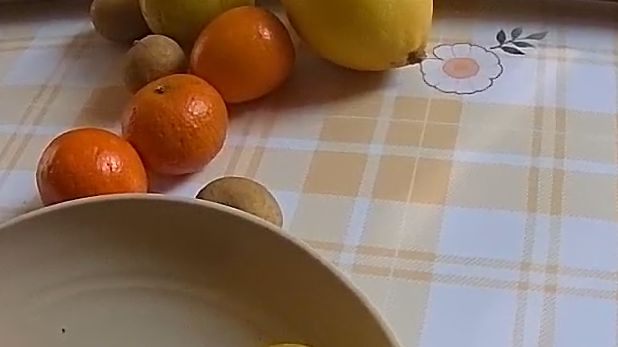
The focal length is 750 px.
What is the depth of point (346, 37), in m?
0.252
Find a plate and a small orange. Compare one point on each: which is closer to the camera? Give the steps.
Plate: pixel (92, 309), depth ~ 23.0 cm
Small orange: pixel (241, 54), depth ~ 26.1 cm
Comparison: 23.0 < 26.1
Answer: plate
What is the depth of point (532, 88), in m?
0.258
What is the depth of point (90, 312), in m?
0.230
